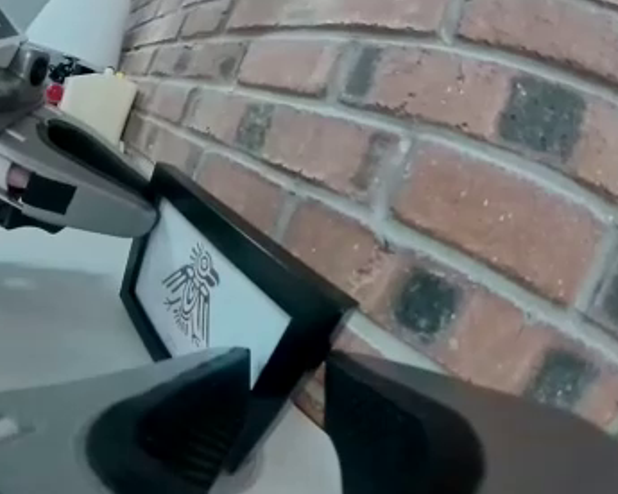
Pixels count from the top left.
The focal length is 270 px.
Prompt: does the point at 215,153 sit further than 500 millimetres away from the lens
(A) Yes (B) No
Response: (B) No

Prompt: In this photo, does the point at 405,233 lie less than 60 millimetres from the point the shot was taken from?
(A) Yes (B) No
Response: (B) No

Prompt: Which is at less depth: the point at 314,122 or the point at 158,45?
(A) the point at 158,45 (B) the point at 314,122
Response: (B) the point at 314,122

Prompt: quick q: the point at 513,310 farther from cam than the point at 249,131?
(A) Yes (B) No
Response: (B) No

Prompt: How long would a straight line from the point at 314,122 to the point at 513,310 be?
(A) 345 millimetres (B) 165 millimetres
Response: (B) 165 millimetres

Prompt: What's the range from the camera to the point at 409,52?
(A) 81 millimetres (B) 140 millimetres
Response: (B) 140 millimetres

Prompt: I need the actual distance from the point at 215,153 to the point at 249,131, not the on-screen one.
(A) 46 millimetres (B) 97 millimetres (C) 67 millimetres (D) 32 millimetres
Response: (A) 46 millimetres

